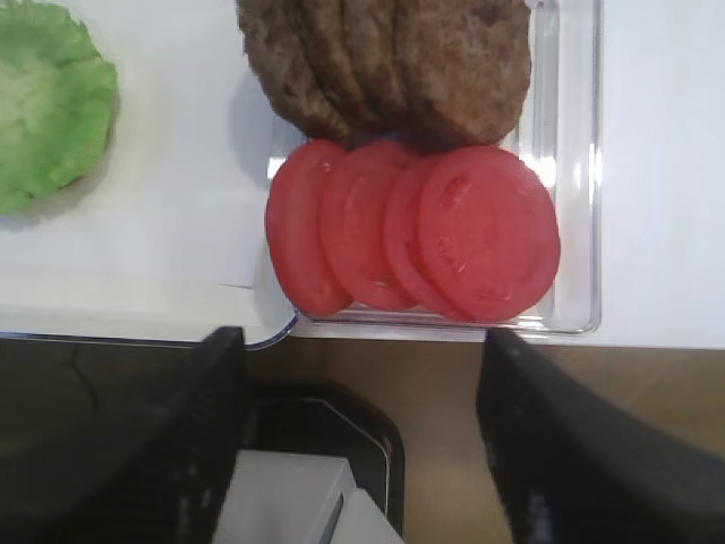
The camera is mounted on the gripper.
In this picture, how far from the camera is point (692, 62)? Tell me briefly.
Somewhere near 292 mm.

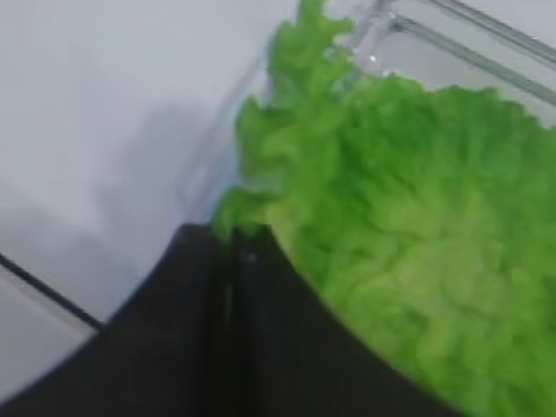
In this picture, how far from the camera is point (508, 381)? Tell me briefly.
Somewhere near 220 mm.

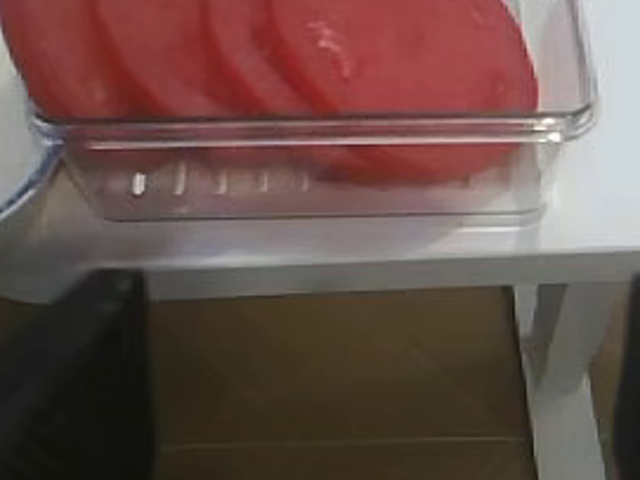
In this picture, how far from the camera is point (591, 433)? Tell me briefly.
Somewhere near 1096 mm.

